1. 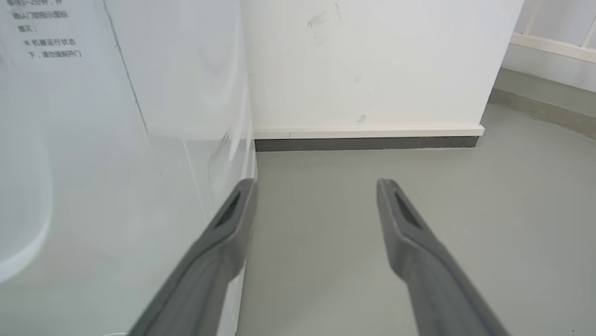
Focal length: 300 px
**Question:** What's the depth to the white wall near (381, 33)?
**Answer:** ~74.0 centimetres.

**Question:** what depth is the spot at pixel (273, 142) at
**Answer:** ~92.8 centimetres.

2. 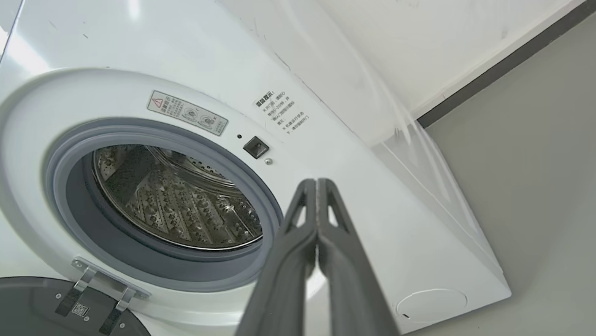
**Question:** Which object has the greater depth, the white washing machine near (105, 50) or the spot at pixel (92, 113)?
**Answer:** The spot at pixel (92, 113).

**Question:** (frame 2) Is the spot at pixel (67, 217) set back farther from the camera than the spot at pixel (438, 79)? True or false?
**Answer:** False.

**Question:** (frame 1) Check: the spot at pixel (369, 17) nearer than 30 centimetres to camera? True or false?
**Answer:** False.

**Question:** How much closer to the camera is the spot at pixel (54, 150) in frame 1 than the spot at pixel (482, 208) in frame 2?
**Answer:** 42.2 centimetres.

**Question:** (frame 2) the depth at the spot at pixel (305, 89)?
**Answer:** ~28.8 centimetres.

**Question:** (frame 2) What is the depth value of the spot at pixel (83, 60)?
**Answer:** ~29.1 centimetres.

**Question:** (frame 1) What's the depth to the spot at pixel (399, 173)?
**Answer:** ~84.0 centimetres.

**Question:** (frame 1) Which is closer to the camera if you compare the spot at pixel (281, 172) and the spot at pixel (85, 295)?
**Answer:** The spot at pixel (85, 295).

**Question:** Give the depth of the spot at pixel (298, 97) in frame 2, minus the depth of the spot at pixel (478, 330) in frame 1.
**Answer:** 23.3 centimetres.

